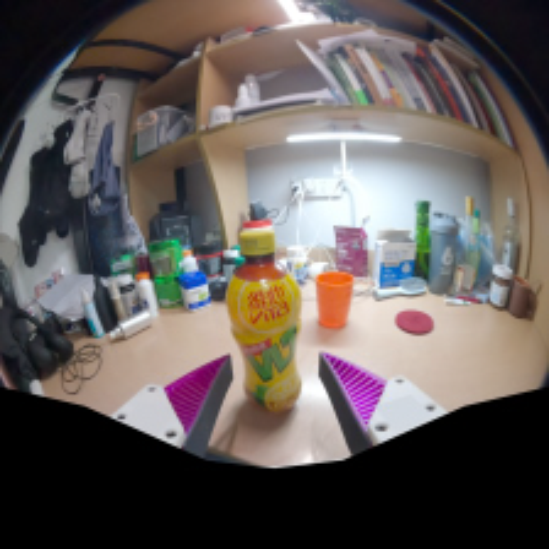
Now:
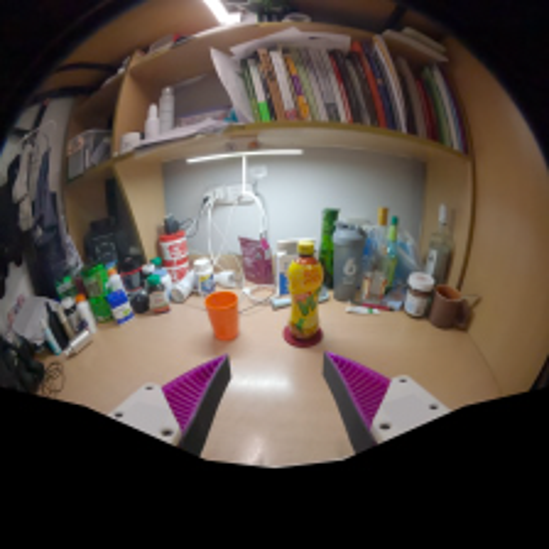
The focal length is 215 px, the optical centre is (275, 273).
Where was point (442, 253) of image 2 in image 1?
[513, 245]
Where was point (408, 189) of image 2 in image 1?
[476, 190]
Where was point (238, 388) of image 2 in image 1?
hidden
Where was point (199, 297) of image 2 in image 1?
hidden
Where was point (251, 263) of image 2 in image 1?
[346, 254]
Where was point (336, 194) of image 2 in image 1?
[420, 191]
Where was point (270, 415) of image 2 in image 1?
hidden
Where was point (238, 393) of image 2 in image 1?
hidden
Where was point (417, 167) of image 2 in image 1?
[481, 169]
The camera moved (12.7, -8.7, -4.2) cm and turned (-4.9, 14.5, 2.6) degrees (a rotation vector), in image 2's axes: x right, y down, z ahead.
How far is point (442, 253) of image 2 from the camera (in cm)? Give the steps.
In image 1: (513, 245)
Lens distortion: too large to triangulate
Estimated depth ~ 49.0 cm
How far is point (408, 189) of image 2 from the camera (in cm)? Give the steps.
In image 1: (476, 190)
Lens distortion: too large to triangulate
Estimated depth ~ 70.6 cm
